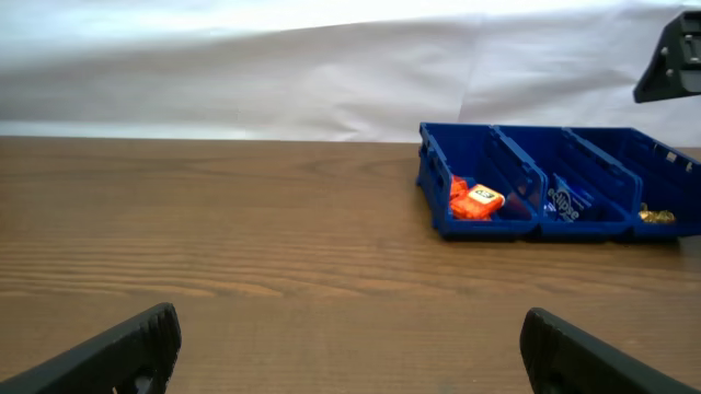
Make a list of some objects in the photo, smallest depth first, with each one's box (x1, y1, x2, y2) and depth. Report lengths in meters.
blue plastic bin: [497, 126, 642, 237], 0.383 m
orange snack package: [449, 184, 505, 220], 0.402 m
blue snack package: [544, 173, 601, 222], 0.416 m
gold wrapped candy: [640, 202, 676, 224], 0.419 m
blue plastic bin: [571, 127, 701, 237], 0.419 m
blue plastic bin: [417, 123, 544, 236], 0.486 m

